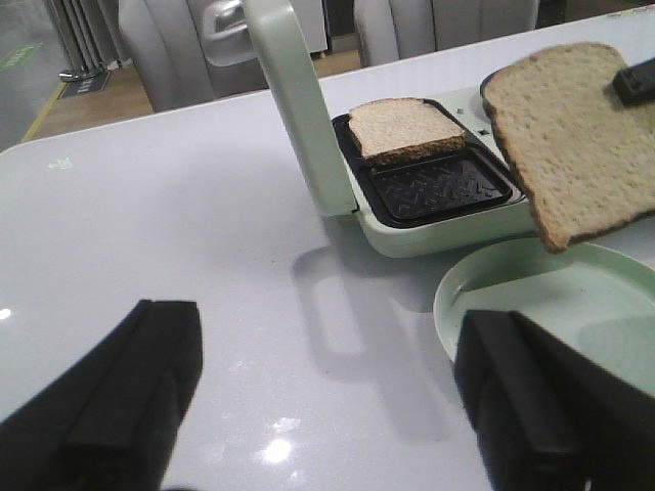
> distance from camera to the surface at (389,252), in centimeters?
43.4
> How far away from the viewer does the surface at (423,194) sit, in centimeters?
46.4
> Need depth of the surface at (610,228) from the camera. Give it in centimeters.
30.3
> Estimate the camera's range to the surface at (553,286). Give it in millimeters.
419
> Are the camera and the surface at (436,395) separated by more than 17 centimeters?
yep
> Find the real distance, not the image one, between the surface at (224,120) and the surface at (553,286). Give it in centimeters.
57.3
